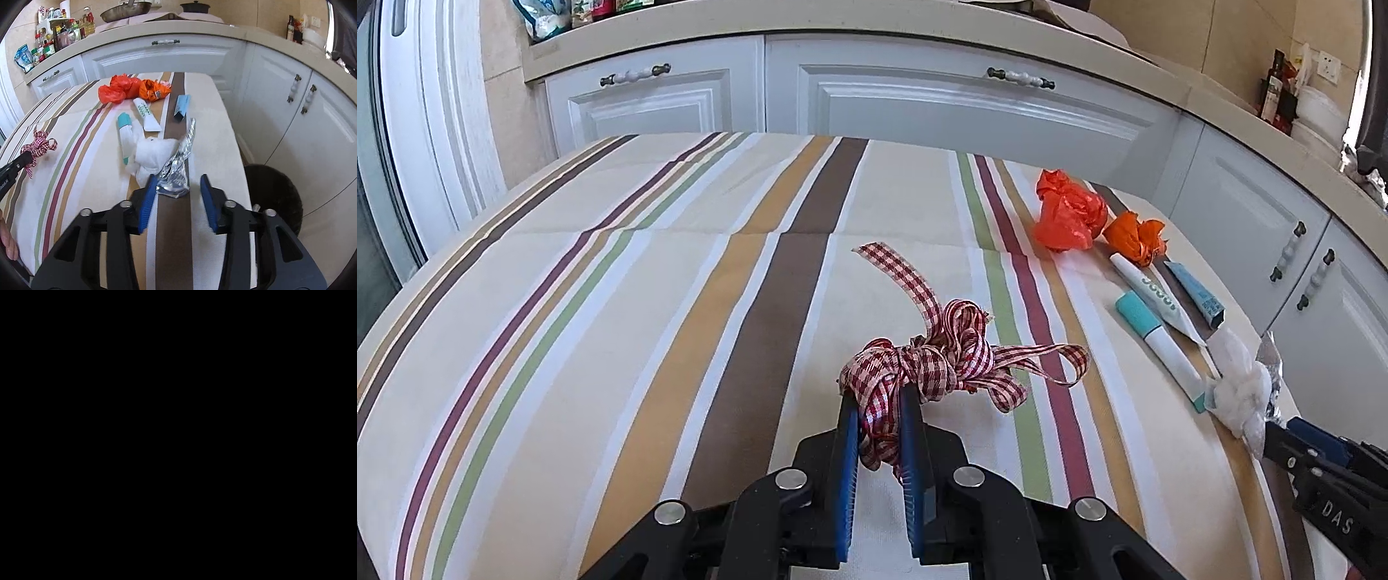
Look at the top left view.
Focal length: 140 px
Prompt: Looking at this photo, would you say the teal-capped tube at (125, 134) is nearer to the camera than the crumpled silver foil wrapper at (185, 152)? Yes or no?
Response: no

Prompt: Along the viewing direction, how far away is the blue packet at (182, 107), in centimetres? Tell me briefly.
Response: From where the picture was taken, the blue packet at (182, 107) is about 20.2 cm away.

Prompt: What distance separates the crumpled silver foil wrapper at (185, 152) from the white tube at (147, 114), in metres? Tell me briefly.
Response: The crumpled silver foil wrapper at (185, 152) and the white tube at (147, 114) are 0.090 m apart.

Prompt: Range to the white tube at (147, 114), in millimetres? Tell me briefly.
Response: The estimated depth of the white tube at (147, 114) from the camera is 191 mm.

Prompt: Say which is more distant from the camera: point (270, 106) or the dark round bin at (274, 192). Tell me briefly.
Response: For point (270, 106) versus the dark round bin at (274, 192), the deeper object is point (270, 106).

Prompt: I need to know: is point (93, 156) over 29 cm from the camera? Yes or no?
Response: no

